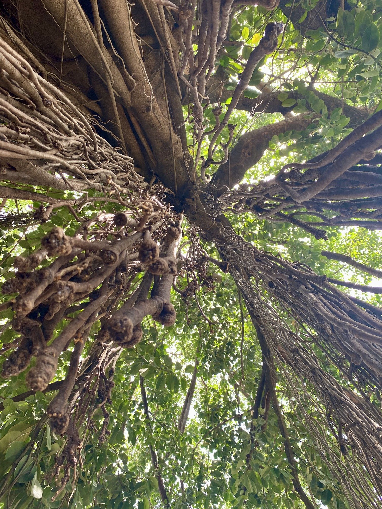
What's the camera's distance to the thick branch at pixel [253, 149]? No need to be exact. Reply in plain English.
The z-distance from the camera to the thick branch at pixel [253, 149] is 122in.

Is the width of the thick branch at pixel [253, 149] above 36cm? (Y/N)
N

